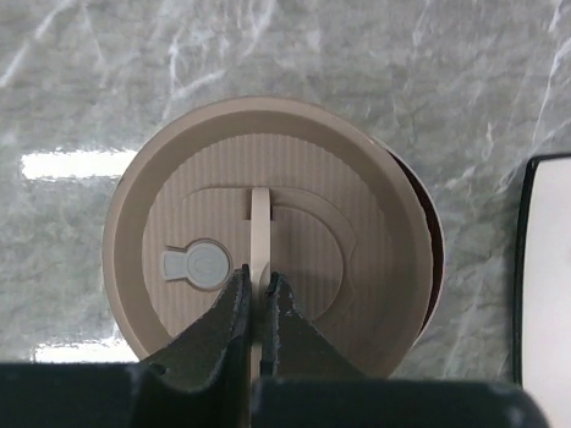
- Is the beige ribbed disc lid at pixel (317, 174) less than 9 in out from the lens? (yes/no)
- yes
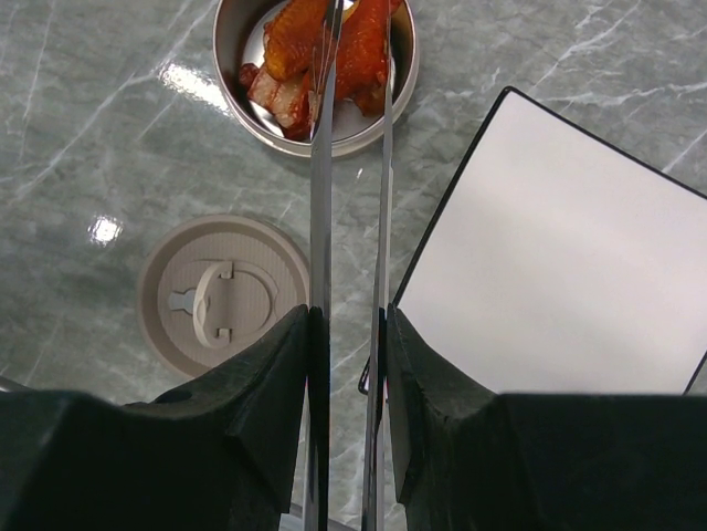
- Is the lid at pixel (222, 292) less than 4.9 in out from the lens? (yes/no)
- no
